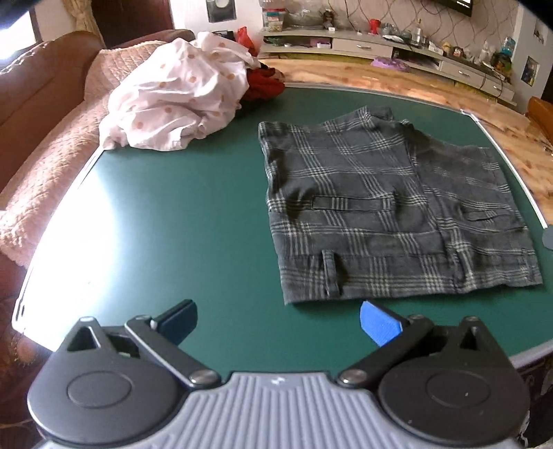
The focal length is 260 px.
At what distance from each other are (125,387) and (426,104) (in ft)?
2.35

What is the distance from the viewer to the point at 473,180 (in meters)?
0.33

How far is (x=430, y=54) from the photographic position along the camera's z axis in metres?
1.57

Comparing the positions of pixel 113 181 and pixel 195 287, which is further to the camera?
pixel 113 181

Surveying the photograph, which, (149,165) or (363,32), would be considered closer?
(149,165)

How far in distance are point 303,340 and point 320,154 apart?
24.3 centimetres

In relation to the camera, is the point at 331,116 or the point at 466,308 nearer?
the point at 466,308

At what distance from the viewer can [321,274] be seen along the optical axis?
0.24 m

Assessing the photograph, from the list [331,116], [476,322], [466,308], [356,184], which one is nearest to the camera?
[476,322]

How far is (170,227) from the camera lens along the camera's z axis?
11.52 inches

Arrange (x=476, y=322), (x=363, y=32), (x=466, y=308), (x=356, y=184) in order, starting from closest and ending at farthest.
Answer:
(x=476, y=322)
(x=466, y=308)
(x=356, y=184)
(x=363, y=32)

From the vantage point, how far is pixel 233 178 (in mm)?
336

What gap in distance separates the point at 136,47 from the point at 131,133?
1.17m

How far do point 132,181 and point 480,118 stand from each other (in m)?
0.86

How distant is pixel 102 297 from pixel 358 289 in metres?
0.28

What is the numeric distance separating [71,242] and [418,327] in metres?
0.41

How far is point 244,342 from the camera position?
0.22 m

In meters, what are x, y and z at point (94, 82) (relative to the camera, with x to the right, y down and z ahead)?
(-1.075, -0.888, 0.989)

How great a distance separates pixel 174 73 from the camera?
14.35 inches

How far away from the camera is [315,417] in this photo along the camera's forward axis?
0.148ft

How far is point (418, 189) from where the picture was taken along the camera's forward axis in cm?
30.2

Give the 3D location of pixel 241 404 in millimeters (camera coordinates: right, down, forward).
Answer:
(-9, 38, 49)

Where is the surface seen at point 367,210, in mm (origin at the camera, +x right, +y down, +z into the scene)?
(99, -30, 284)
